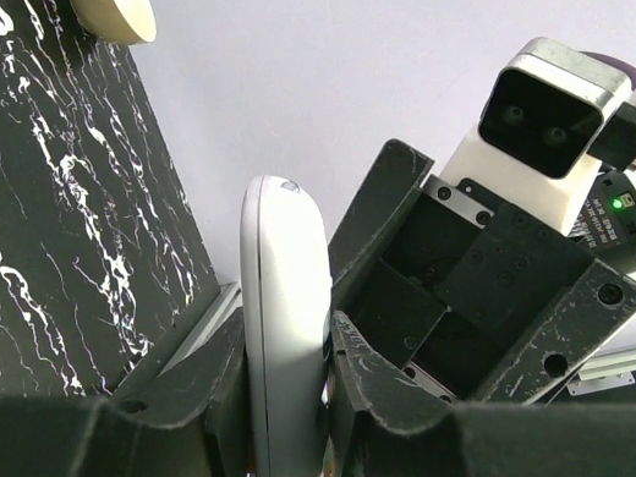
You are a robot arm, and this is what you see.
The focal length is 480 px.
Of the two, the surface at (527, 312) and the surface at (242, 341), which is closest to the camera? Reply in plain English.
Between the surface at (527, 312) and the surface at (242, 341), the one closer to the camera is the surface at (242, 341).

Of the two, the surface at (350, 396) and the surface at (37, 366), which is closest to the camera? Reply in plain English.
Between the surface at (350, 396) and the surface at (37, 366), the one closer to the camera is the surface at (350, 396).

Of the two, the surface at (115, 121) and the surface at (228, 267), which is closest to the camera? Reply in plain English.
Between the surface at (115, 121) and the surface at (228, 267), the one closer to the camera is the surface at (115, 121).

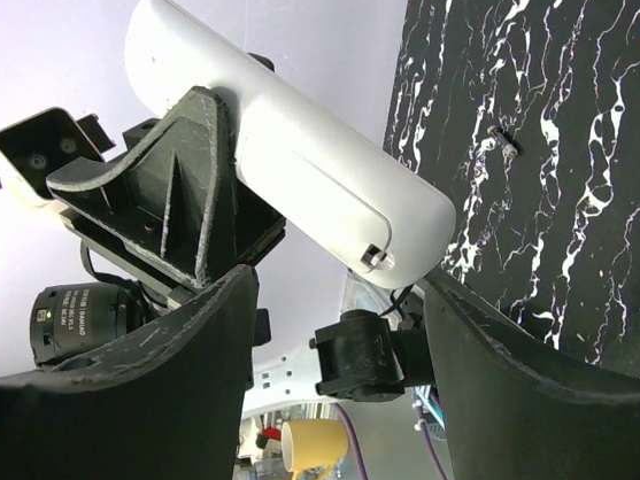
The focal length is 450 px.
Of the two, the surface at (464, 179) and the surface at (550, 391), which is closest to the camera? Reply in plain English.
Between the surface at (464, 179) and the surface at (550, 391), the one closer to the camera is the surface at (550, 391).

Of the two, the surface at (148, 186) and the surface at (390, 413), which is closest to the camera? Reply in plain English.
Between the surface at (148, 186) and the surface at (390, 413), the one closer to the camera is the surface at (148, 186).

Of the two, the surface at (271, 295) and the surface at (328, 76), which is closest to the camera? Reply in plain English.
Between the surface at (271, 295) and the surface at (328, 76), the one closer to the camera is the surface at (328, 76).

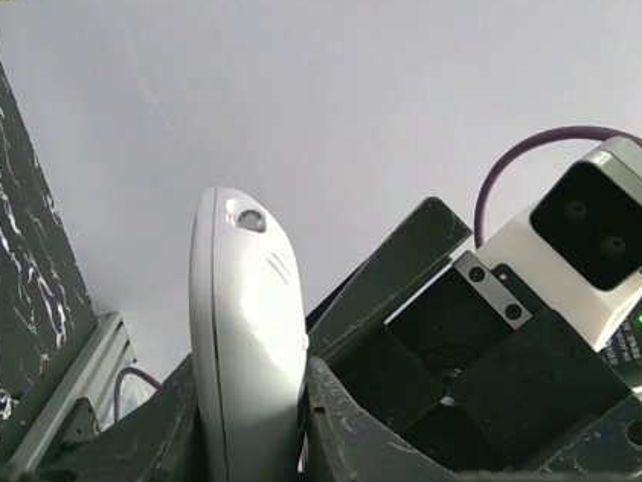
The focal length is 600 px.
Of the two, the surface at (157, 217) and the surface at (314, 467), which is closest to the camera? Reply in plain English.
Between the surface at (157, 217) and the surface at (314, 467), the one closer to the camera is the surface at (314, 467).

Of the two, the surface at (80, 200) and the surface at (247, 263), which is closest to the camera? Reply in plain English.
Between the surface at (80, 200) and the surface at (247, 263), the one closer to the camera is the surface at (247, 263).

Of the two, the surface at (633, 159) and the surface at (314, 266), which is closest to the camera? Reply in plain English.
Between the surface at (633, 159) and the surface at (314, 266), the one closer to the camera is the surface at (633, 159).

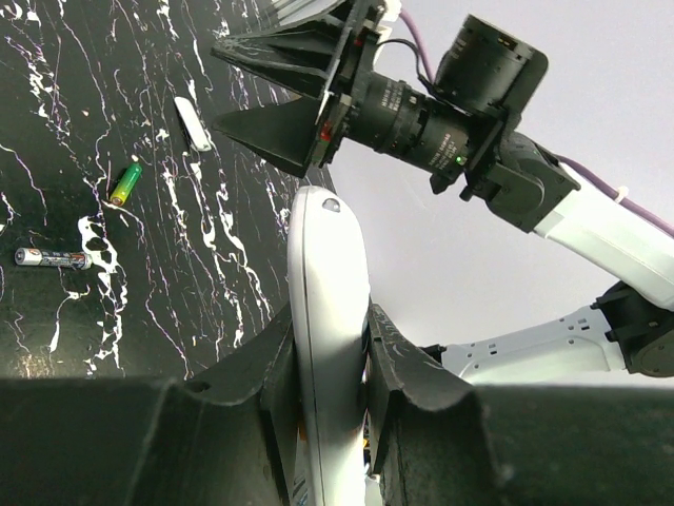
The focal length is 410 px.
Of the two, the surface at (234, 82) and the surface at (356, 276), which is closest to the camera? Reply in plain English.
Between the surface at (234, 82) and the surface at (356, 276), the one closer to the camera is the surface at (356, 276).

Of the two, the surface at (412, 157) and the surface at (246, 30), which is closest to the camera? Reply in plain English.
Between the surface at (412, 157) and the surface at (246, 30), the one closer to the camera is the surface at (412, 157).

Of the two, the surface at (379, 141) and the surface at (198, 62), which is closest to the camera? Reply in plain English.
Between the surface at (379, 141) and the surface at (198, 62), the one closer to the camera is the surface at (379, 141).

